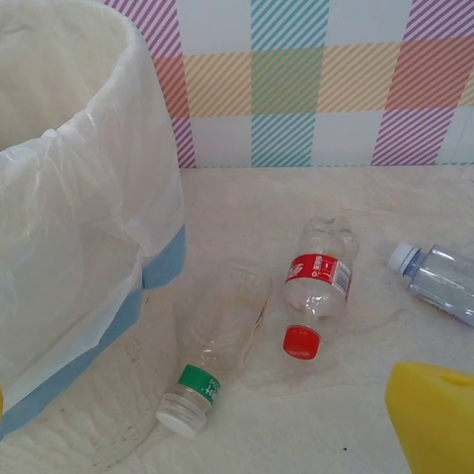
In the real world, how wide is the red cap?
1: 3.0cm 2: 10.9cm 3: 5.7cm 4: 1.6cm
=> 1
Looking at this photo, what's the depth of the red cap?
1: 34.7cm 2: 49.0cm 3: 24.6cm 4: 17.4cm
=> 1
